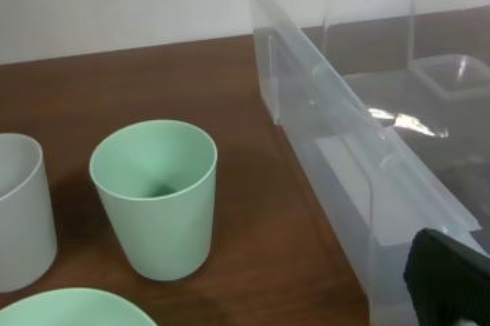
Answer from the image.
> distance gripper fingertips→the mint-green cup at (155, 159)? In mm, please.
222 millimetres
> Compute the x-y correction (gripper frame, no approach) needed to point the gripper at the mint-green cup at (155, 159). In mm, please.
30 millimetres to the left, 105 millimetres down
